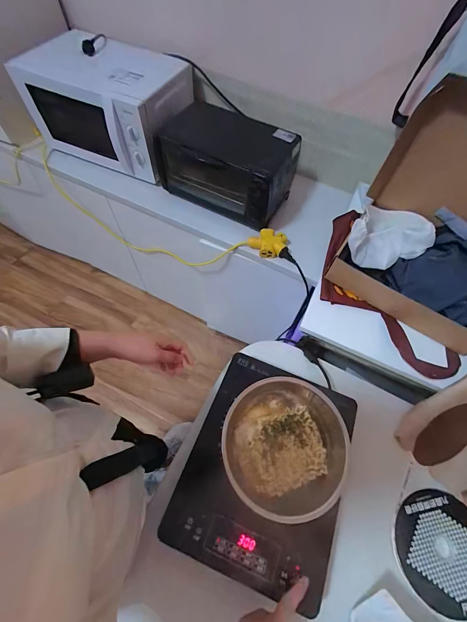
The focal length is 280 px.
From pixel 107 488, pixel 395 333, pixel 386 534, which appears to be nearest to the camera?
pixel 107 488

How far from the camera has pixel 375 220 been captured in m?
0.687

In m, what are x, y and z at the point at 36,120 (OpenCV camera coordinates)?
(-0.615, -0.599, 0.875)

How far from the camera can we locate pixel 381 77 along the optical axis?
25.93 inches

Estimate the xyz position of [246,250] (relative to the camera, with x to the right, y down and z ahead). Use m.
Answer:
(0.041, -0.182, 0.825)

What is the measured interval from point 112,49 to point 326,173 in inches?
29.08

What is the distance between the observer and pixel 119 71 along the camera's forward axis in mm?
750

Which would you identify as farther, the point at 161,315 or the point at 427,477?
the point at 161,315

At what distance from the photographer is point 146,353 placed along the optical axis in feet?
1.540

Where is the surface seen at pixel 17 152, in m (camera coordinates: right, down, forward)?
(-0.737, -0.545, 0.962)

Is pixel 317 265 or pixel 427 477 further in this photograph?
pixel 317 265

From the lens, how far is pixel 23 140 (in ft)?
3.060

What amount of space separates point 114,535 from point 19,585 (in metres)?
0.212

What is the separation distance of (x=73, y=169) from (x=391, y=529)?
1.304 m

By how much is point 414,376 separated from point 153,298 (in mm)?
1239

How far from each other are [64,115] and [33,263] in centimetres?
95.4

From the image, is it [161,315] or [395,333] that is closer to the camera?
[395,333]

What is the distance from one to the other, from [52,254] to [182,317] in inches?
31.51

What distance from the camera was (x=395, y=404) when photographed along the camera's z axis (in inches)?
24.35

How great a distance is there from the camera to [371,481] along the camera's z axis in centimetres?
56.7

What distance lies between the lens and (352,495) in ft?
1.837

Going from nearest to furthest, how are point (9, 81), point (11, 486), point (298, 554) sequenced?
point (11, 486), point (298, 554), point (9, 81)

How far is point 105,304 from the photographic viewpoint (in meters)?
1.489
